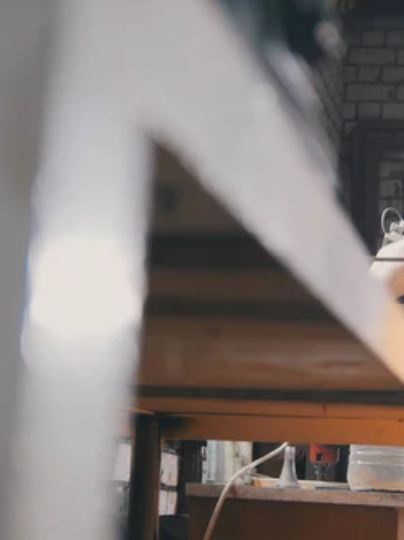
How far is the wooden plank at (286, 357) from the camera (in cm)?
78.6
